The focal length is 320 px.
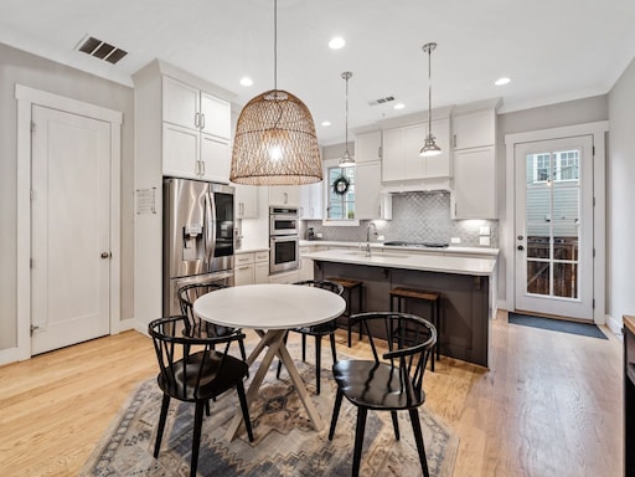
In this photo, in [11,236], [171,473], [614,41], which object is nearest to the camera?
[171,473]

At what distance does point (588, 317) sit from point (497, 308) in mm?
945

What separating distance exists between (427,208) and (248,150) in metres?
3.94

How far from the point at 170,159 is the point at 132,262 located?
4.23ft

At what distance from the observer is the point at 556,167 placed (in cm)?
444

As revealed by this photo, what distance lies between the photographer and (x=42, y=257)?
109 inches

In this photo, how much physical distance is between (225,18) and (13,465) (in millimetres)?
3218

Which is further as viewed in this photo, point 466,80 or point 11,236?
point 466,80

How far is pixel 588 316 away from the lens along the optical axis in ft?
14.1

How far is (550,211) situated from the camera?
4.46 metres

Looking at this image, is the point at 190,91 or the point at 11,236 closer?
the point at 11,236

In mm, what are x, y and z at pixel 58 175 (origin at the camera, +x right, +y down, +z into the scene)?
(-2554, -618, 2863)

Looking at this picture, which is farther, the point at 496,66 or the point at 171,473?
the point at 496,66

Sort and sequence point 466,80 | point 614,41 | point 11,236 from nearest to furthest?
point 11,236 → point 614,41 → point 466,80

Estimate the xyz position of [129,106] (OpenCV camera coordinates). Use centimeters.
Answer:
(-218, -152, 343)

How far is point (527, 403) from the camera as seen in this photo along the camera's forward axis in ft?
7.94

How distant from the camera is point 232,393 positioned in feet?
7.54

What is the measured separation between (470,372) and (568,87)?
12.0 feet

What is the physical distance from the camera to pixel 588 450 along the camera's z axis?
195 cm

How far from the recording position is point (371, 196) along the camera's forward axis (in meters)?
5.48

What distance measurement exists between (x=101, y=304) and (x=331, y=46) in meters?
3.54

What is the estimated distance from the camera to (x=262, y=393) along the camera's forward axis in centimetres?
233

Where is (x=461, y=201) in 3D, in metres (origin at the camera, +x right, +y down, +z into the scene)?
(2.02, -0.53, 4.74)
